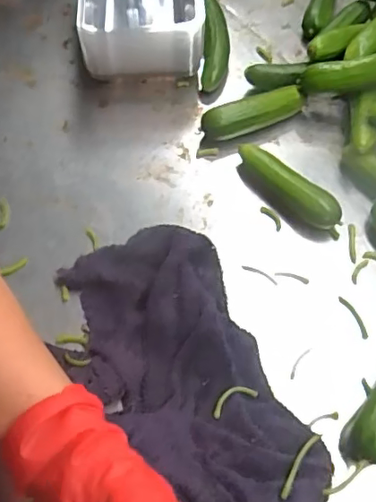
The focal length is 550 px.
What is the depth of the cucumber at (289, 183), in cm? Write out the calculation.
Endpoints: (238, 153), (340, 222)
Physical size ~ 11.7 cm
Apparent size = sqrt((340 - 238)**2 + (222 - 153)**2) = 123 px
Distance from the camera = focal length * physical size / apparent size = 550 * 11.7 / 123 = 52.3 cm
